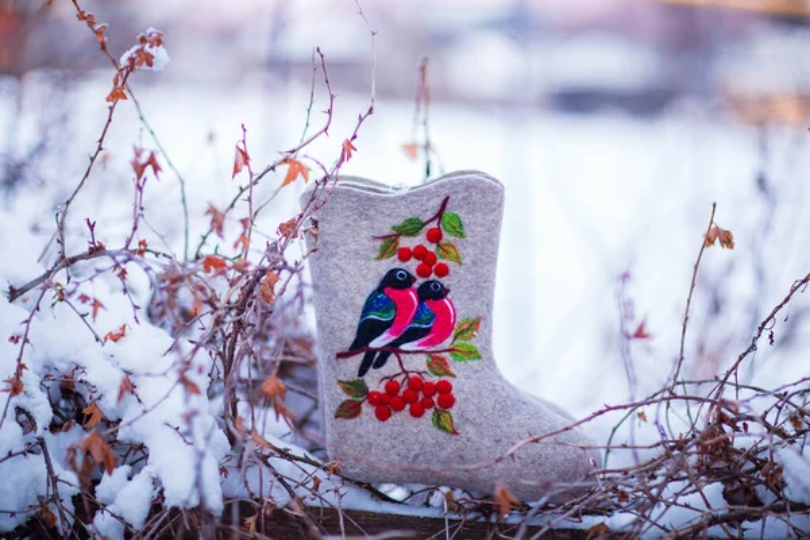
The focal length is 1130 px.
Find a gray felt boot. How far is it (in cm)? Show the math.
Position in the image: (427, 344)
Edges: (357, 180), (489, 490)
Apparent span = √((489 - 357)² + (490 - 180)²) = 337 px
Real span ≈ 25.0 cm
Depth = focal length · real span / apparent span = 1130 · 25.0 / 337 = 83.8 cm
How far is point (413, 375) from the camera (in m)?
0.838
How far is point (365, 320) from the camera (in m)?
0.834
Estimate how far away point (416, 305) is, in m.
0.831
